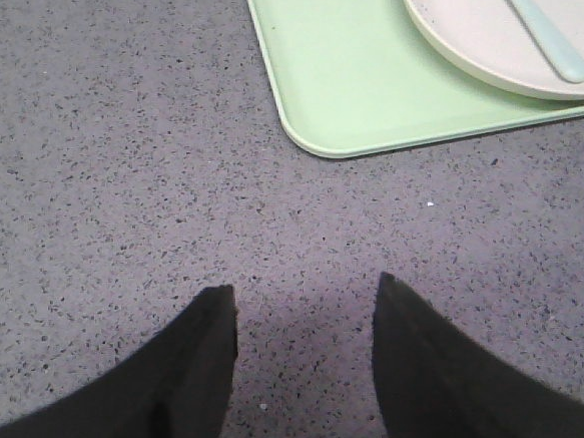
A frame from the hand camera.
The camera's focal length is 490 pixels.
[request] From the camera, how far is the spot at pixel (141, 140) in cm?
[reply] About 29.7 cm.
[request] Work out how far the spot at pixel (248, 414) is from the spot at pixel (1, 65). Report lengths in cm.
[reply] About 26.4 cm.
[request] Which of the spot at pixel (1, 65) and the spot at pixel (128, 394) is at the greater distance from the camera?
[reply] The spot at pixel (1, 65).
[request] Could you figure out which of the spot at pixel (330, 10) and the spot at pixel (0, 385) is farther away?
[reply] The spot at pixel (330, 10).
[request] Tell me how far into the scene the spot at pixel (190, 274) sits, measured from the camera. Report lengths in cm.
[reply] About 26.2 cm.
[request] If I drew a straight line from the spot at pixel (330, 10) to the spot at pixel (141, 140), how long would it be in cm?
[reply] About 16.7 cm.
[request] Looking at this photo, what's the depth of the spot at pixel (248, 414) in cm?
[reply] About 23.3 cm.
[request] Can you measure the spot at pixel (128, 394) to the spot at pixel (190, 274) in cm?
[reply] About 19.1 cm.
